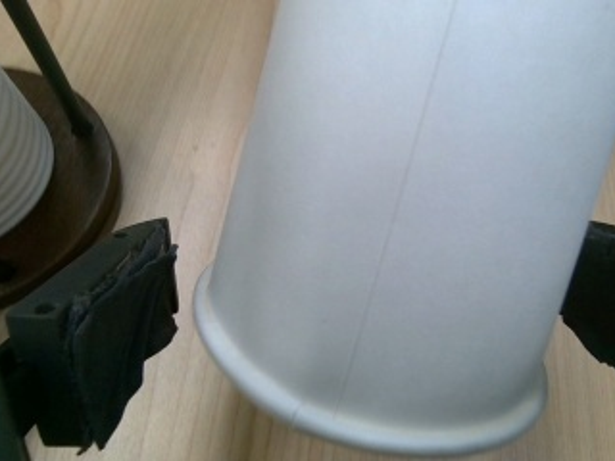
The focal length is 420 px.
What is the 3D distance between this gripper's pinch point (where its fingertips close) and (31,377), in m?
0.08

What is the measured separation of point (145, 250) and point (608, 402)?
0.19m

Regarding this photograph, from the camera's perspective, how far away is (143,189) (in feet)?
0.60

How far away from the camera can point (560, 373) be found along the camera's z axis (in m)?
0.17

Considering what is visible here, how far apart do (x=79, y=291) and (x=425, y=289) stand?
51 millimetres

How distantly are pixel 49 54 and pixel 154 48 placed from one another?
0.08m

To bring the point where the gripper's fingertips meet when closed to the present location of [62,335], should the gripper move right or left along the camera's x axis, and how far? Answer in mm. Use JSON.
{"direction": "left", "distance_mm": 48}

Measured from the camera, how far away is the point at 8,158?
14.4 cm

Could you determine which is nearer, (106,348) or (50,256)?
(106,348)

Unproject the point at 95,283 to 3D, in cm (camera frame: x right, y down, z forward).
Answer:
(-3.3, 0.8, 6.6)

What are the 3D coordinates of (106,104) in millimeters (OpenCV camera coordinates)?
(-94, -59, 198)

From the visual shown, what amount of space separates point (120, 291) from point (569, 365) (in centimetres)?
17.9

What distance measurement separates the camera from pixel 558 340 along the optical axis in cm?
17.3

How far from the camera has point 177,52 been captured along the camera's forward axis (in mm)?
214

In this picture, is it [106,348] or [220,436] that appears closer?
[106,348]

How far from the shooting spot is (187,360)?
0.515 ft

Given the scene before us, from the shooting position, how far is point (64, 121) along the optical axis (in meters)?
0.18

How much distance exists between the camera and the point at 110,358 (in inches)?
2.60

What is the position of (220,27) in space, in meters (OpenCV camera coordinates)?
(-0.046, -0.108, 0.224)

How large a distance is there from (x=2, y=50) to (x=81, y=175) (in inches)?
3.59

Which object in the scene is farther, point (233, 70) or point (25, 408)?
point (233, 70)

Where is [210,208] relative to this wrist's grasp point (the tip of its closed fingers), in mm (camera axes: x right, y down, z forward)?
(-56, -17, 69)

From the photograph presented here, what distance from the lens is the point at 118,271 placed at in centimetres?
7.1

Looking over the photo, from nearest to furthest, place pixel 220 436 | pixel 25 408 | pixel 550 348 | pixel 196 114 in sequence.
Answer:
1. pixel 25 408
2. pixel 220 436
3. pixel 550 348
4. pixel 196 114

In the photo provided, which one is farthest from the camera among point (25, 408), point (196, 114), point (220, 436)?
point (196, 114)

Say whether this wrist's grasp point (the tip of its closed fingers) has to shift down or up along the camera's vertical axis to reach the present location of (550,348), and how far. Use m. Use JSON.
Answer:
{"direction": "down", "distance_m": 0.042}
